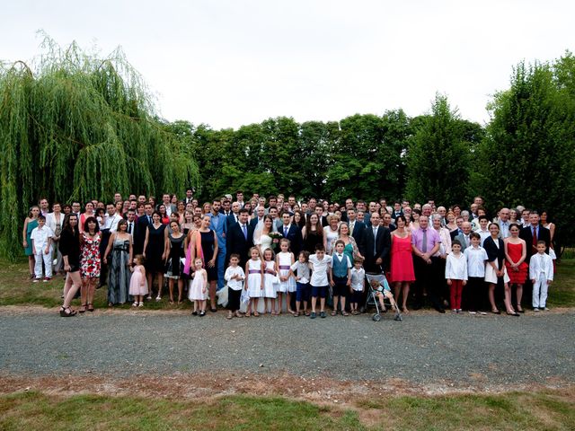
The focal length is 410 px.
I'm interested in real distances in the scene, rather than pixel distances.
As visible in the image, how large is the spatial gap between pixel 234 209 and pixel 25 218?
6.19 meters

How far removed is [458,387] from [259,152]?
2804cm

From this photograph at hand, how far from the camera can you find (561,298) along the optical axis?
10312 millimetres

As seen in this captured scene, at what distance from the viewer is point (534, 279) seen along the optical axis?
9203 millimetres

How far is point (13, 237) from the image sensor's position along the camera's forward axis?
11023 mm

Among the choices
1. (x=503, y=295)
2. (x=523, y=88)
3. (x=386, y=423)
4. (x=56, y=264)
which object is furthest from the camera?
(x=523, y=88)

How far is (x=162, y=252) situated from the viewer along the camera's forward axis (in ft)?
30.4

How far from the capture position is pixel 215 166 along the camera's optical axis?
32.6 m

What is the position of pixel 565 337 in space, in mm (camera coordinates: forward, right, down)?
(7113, 4851, 2124)

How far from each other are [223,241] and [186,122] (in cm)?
2767

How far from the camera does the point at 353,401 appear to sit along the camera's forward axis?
4.48m

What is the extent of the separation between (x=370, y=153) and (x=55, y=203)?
77.6ft

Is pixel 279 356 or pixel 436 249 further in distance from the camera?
pixel 436 249

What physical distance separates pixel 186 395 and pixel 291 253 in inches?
174

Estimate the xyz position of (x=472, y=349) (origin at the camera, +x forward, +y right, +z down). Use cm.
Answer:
(624, 283, 206)

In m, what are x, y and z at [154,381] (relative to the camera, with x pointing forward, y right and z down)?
(4.99, -1.63, 2.03)

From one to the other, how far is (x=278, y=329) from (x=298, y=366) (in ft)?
5.72

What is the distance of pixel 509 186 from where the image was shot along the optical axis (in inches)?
504

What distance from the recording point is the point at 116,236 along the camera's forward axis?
9.09m

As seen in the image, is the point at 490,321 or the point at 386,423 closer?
the point at 386,423

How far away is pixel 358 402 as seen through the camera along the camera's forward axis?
446 cm

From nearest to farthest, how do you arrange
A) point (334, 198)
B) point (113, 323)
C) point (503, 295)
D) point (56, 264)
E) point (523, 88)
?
point (113, 323), point (503, 295), point (56, 264), point (523, 88), point (334, 198)

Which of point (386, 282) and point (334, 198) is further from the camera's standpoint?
point (334, 198)
